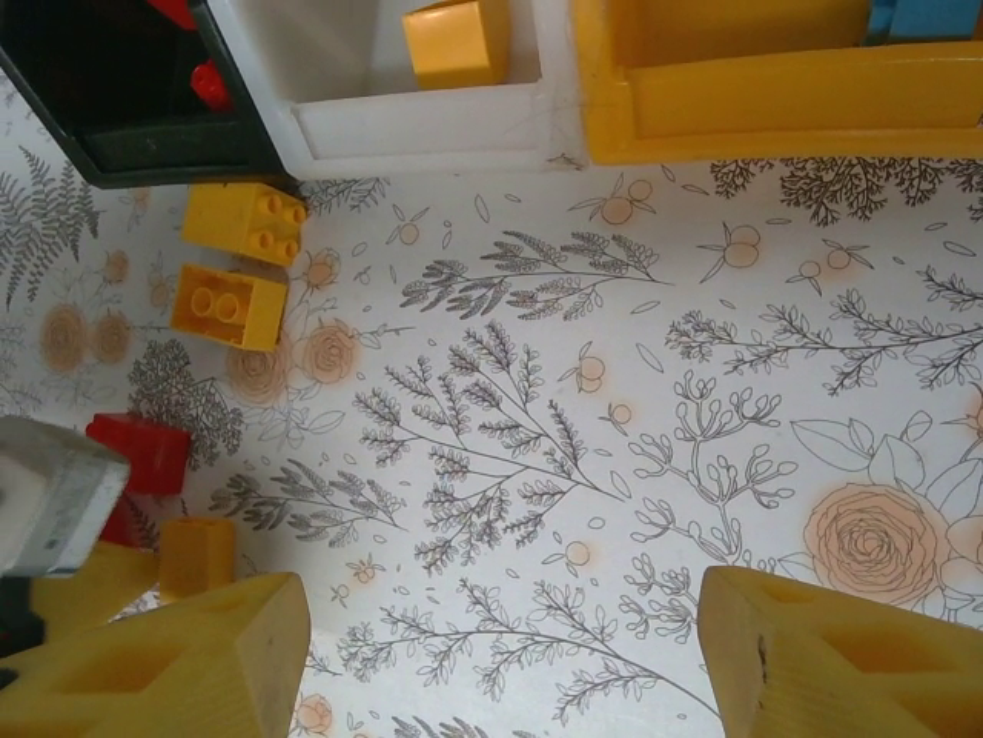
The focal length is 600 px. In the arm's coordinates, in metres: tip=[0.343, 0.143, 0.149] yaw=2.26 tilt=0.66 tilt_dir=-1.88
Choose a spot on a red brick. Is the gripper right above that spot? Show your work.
Red brick: at (139, 449)
Where the gripper would land: (642, 500)
Offset right in the image ≈ -0.238 m
Offset up in the image ≈ 0.020 m
Image right, in the arm's axes = (cos(yaw), sin(yaw)) = (cos(2.26), sin(2.26)) = (-0.636, 0.772)
Image up, in the arm's axes = (-sin(yaw), cos(yaw)) = (-0.772, -0.636)
Move = offset right · image right + offset up · image up = -0.238 · (-0.636, 0.772) + 0.020 · (-0.772, -0.636) = (0.136, -0.196) m
Target = tip + move = (0.343, 0.143) + (0.136, -0.196) = (0.479, -0.053) m
Length of the move = √(0.136² + (-0.196)²) = 0.239 m
Lined up (within 0.02 m)? 0.239 ≥ 0.02, so no
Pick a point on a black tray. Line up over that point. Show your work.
Black tray: at (154, 146)
Where the gripper would land: (642, 500)
Offset right in the image ≈ -0.191 m
Offset up in the image ≈ 0.150 m
Image right, in the arm's axes = (cos(yaw), sin(yaw)) = (cos(2.26), sin(2.26)) = (-0.636, 0.772)
Image up, in the arm's axes = (-sin(yaw), cos(yaw)) = (-0.772, -0.636)
Move = offset right · image right + offset up · image up = -0.191 · (-0.636, 0.772) + 0.150 · (-0.772, -0.636) = (0.006, -0.243) m
Target = tip + move = (0.343, 0.143) + (0.006, -0.243) = (0.349, -0.100) m
Length of the move = √(0.006² + (-0.243)²) = 0.243 m
Lined up to begin with (within 0.02 m)? 0.243 ≥ 0.02, so no
